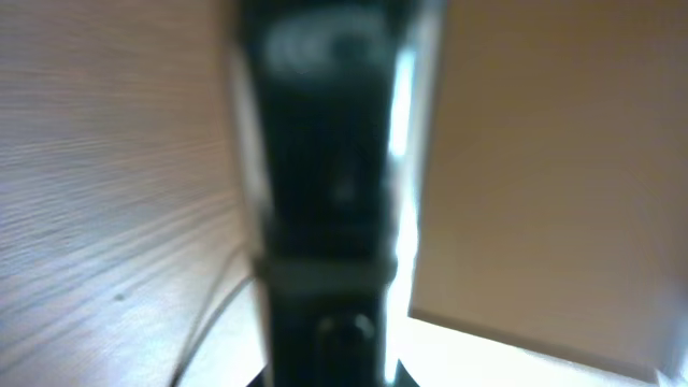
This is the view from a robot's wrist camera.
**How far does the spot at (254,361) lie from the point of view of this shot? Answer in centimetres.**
About 40.4 centimetres.

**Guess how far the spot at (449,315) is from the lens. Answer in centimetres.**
About 88.8 centimetres.

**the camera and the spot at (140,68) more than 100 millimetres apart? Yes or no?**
Yes.

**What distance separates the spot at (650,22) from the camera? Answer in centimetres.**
About 65.2 centimetres.

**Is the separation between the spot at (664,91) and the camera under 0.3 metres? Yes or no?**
No.

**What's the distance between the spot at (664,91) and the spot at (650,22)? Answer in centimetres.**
About 13.5 centimetres.

